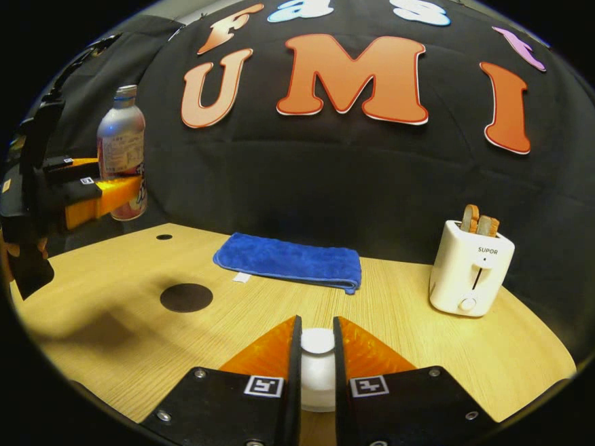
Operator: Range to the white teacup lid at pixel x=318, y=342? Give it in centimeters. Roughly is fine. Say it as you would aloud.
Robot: twelve centimetres
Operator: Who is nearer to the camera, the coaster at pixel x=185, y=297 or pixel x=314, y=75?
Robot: the coaster at pixel x=185, y=297
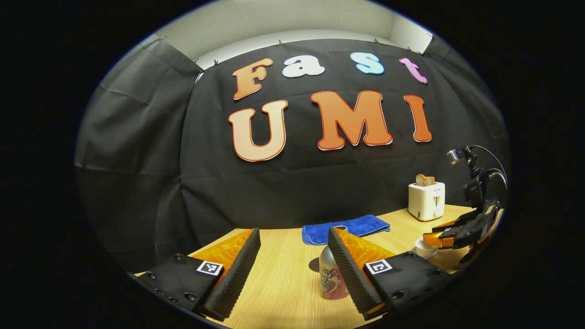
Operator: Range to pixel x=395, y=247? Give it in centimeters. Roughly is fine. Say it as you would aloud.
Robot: thirty-five centimetres
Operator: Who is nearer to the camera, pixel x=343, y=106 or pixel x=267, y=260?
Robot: pixel x=267, y=260
